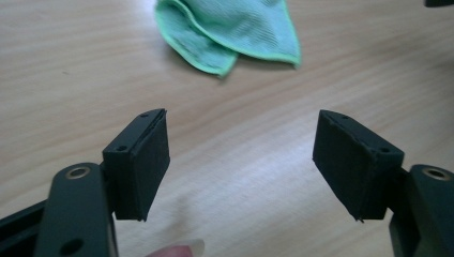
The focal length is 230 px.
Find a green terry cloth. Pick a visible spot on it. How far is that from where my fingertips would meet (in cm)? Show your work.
Where the fingertips would meet: at (247, 132), depth: about 11.2 cm
Green terry cloth: at (212, 29), depth: about 20.2 cm
Forward = object depth - fingertip depth = 20.2 - 11.2 = 9.0 cm
Right of the fingertips: about -2.3 cm
Down from the fingertips: about -8.9 cm
Distance = sqrt(forward^2 + right^2 + down^2) = sqrt(9.0^2 + (-2.3)^2 + (-8.9)^2) = 12.9 cm
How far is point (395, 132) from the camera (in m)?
0.172
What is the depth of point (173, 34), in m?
0.192
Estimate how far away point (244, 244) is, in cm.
12.4
